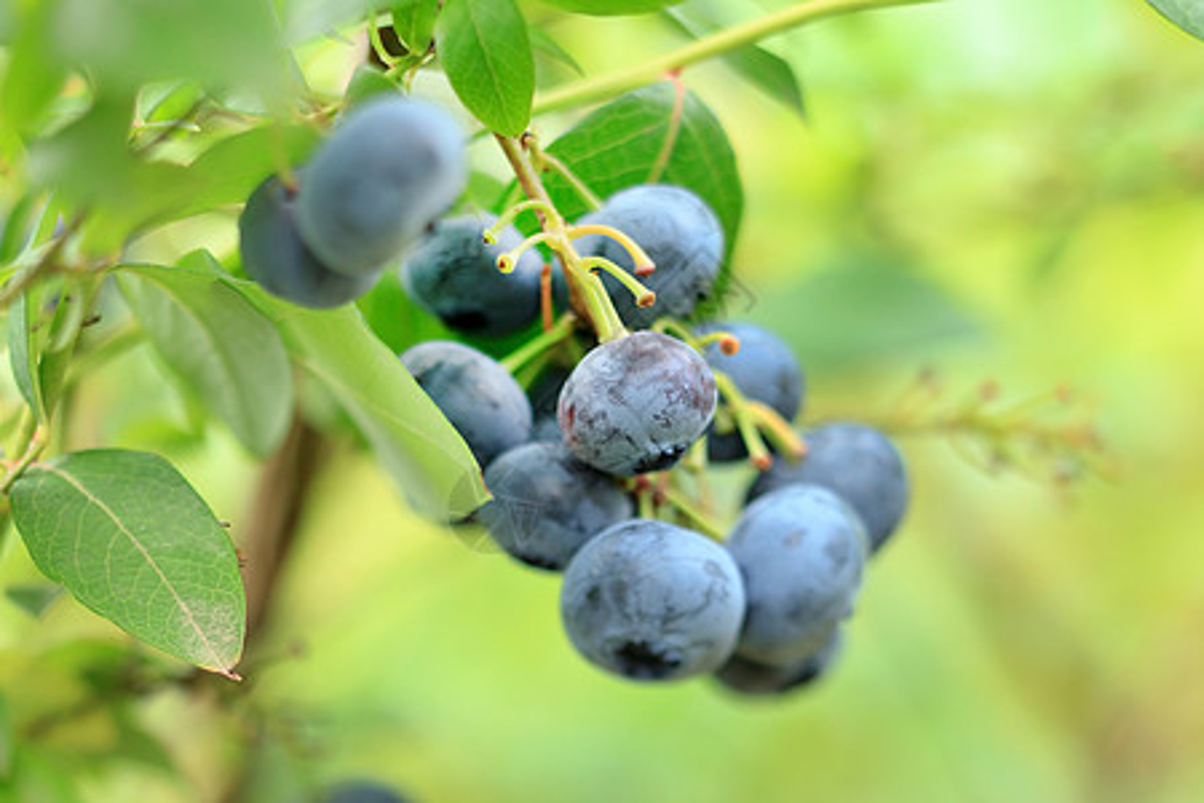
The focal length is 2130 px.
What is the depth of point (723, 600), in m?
0.198
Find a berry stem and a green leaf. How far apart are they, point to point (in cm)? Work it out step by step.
Berry stem: at (565, 252), depth: about 17.8 cm
Green leaf: at (381, 405), depth: about 17.3 cm
Difference across the image: about 2.0 cm
Depth difference = 17.8 - 17.3 = 0.5 cm
Distance = sqrt(difference across the image^2 + depth difference^2) = sqrt(2.0^2 + 0.5^2) = 2.1 cm
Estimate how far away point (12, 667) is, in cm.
23.0
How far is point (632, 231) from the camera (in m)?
0.193
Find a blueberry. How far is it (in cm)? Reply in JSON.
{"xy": [654, 600], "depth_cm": 19.3}
